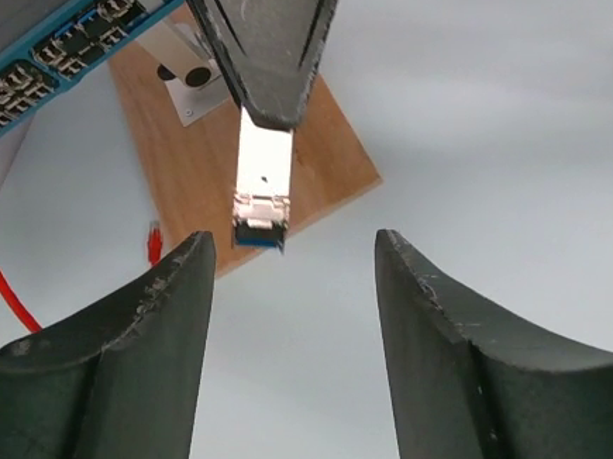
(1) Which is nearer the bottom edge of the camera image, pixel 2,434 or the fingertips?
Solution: pixel 2,434
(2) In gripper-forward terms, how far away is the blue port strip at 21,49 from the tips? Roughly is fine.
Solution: 15 centimetres
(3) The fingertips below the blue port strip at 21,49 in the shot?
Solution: yes
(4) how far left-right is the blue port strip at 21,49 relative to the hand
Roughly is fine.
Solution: 14 centimetres to the left
